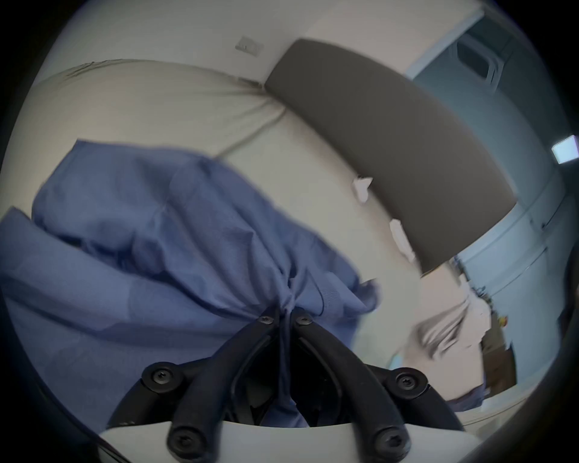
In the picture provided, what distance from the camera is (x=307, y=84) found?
2.209 feet

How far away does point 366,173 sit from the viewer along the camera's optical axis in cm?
61.3

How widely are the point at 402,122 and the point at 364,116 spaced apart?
0.157m

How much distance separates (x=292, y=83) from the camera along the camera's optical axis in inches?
29.02

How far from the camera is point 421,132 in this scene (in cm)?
40.9

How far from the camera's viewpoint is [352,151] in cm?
62.8

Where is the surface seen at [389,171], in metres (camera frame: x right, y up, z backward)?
(0.368, 0.225, -0.538)

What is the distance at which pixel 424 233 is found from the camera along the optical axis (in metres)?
0.486

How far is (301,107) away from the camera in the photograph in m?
0.741

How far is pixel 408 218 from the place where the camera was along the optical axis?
20.74 inches

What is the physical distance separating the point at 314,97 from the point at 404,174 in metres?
0.563

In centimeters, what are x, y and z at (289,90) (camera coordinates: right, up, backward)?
(-0.2, 81.4, -76.4)

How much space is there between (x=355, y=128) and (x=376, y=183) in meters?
0.246

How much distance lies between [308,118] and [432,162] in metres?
0.599

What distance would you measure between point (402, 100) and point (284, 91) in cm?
67.9

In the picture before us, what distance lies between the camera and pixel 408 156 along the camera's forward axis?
0.471 metres

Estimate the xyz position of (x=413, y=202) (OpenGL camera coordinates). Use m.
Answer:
(0.436, 0.104, -0.496)

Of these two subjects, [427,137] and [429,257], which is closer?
[427,137]

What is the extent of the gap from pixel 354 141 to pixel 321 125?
0.193 meters
